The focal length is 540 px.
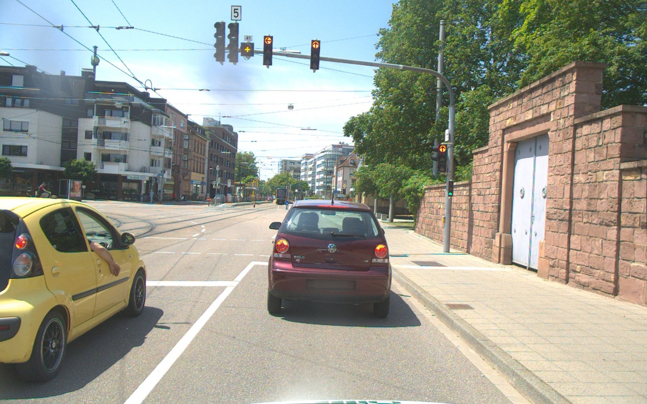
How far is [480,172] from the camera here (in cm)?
1559

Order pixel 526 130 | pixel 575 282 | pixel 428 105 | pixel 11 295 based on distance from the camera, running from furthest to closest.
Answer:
pixel 428 105, pixel 526 130, pixel 575 282, pixel 11 295

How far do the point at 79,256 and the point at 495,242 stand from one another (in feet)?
36.2

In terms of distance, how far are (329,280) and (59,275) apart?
3.12 m

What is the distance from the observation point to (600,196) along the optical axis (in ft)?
29.4

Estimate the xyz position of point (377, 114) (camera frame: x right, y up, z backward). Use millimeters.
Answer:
(2442, 4036, -27466)

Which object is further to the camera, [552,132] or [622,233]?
[552,132]

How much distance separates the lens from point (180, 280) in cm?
951

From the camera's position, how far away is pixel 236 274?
1035cm

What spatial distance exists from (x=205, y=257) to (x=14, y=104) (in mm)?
64109

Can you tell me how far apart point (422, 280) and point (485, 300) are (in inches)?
80.9

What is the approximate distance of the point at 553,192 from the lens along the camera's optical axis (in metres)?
10.6

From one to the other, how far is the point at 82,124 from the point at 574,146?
237ft

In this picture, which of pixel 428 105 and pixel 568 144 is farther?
pixel 428 105

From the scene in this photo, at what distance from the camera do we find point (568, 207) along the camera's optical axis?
9.97 meters

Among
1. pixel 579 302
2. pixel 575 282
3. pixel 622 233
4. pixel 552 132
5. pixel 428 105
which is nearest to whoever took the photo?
pixel 579 302

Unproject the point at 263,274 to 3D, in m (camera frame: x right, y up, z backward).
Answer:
(-1.27, -1.39, -10.45)

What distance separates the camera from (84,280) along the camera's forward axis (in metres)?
5.03

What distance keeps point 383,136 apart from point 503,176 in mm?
14135

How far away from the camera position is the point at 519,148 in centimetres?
1325

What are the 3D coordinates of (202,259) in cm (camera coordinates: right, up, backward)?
(-294, -135, -1267)

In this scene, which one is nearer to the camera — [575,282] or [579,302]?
[579,302]

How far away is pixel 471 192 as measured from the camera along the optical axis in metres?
16.5
